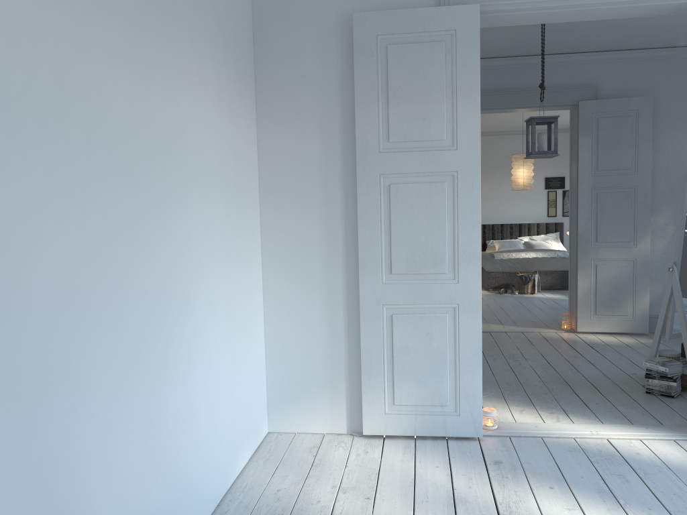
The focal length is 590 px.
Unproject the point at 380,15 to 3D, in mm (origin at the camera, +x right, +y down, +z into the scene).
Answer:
(198, -1344, 3164)

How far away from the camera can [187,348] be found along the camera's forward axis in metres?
2.33

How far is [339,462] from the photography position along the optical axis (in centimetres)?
306

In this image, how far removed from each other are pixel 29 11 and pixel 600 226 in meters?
5.66

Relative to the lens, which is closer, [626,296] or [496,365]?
[496,365]

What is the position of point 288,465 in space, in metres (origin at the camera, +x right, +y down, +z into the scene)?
(-0.28, 1.01, 3.05)

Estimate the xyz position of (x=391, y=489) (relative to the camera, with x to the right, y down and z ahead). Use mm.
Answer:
(221, 1022, 2744)

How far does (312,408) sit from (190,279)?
1421 millimetres

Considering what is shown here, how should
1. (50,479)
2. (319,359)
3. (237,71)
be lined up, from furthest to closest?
1. (319,359)
2. (237,71)
3. (50,479)

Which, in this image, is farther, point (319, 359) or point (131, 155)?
point (319, 359)

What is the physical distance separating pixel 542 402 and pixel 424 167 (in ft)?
6.00

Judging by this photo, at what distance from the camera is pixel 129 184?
6.16ft

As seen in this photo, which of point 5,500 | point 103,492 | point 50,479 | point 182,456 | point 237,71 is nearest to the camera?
point 5,500

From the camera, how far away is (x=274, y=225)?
3413 millimetres

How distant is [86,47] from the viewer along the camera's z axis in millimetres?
1646

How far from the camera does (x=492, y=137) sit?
37.8 ft

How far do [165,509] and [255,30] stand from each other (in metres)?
2.51

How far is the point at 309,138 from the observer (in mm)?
3344

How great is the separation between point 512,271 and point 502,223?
7.55 feet

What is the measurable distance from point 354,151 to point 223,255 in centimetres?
102

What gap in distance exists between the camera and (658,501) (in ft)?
8.42

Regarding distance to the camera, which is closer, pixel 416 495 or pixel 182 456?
pixel 182 456

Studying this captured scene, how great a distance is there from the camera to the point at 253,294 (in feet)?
10.7
